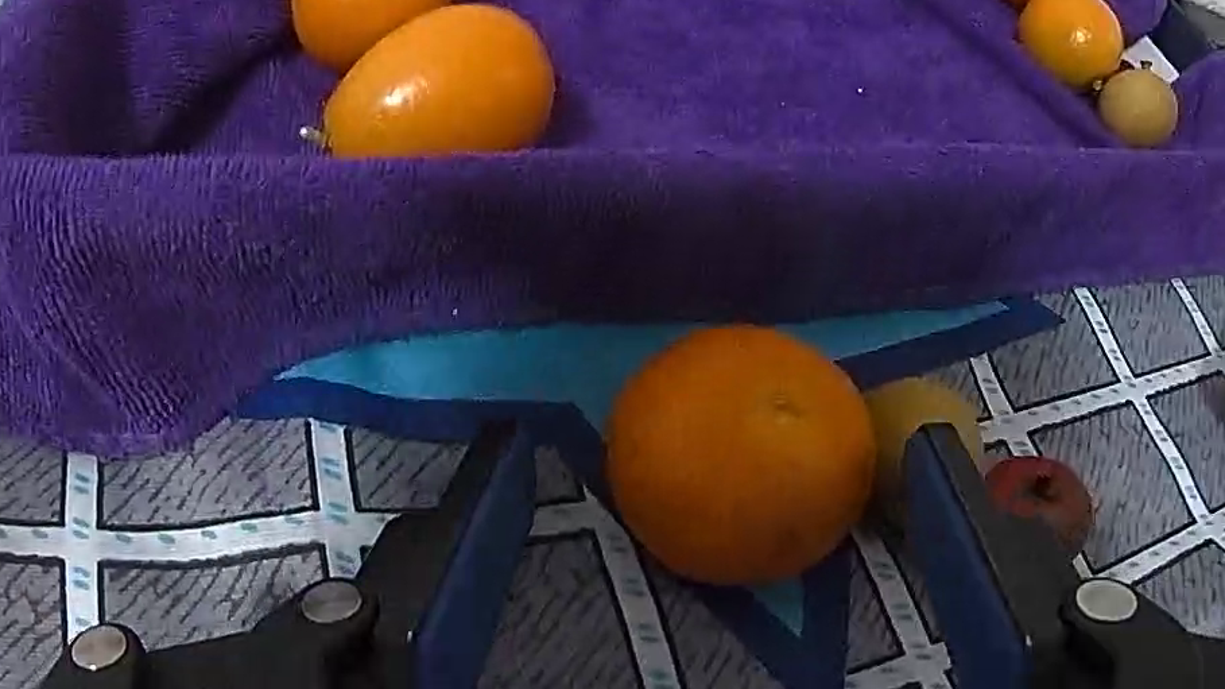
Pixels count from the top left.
Q: What does the big orange at (735, 440) measure across?
A: 3.9 centimeters wide.
Q: Which is farther from the spot the photo was taken from, the big orange at (735, 440) or the purple towel?
A: Looks like the purple towel.
